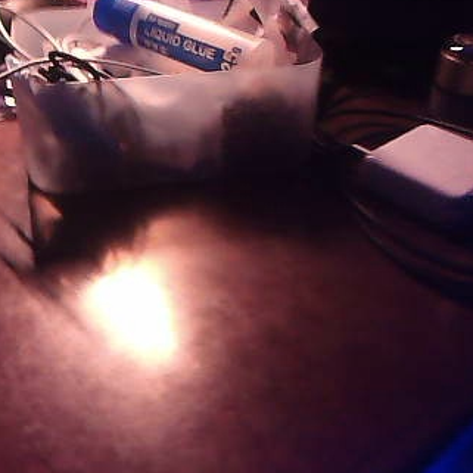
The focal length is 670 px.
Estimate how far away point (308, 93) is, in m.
0.479
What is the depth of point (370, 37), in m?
0.732
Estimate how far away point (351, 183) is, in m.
0.492
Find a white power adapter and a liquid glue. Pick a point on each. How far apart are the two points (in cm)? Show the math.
White power adapter: at (441, 174), depth ≈ 45.4 cm
Liquid glue: at (196, 41), depth ≈ 48.8 cm
Offset in the image plane ≈ 19.3 cm
Depth offset = 48.8 - 45.4 = 3.4 cm
Total distance = sqrt(offset in the image plane^2 + depth offset^2) = sqrt(19.3^2 + 3.4^2) = 19.6 cm
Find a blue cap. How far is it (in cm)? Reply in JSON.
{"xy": [114, 8], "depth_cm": 52.7}
